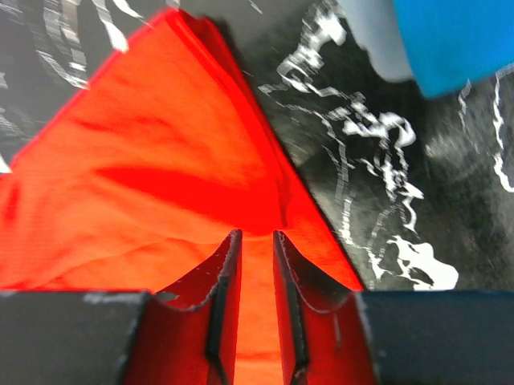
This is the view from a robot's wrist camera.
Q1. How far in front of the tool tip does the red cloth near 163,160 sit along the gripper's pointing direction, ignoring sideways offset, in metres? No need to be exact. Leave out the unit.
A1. 0.07

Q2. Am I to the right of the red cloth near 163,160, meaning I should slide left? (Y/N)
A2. Y

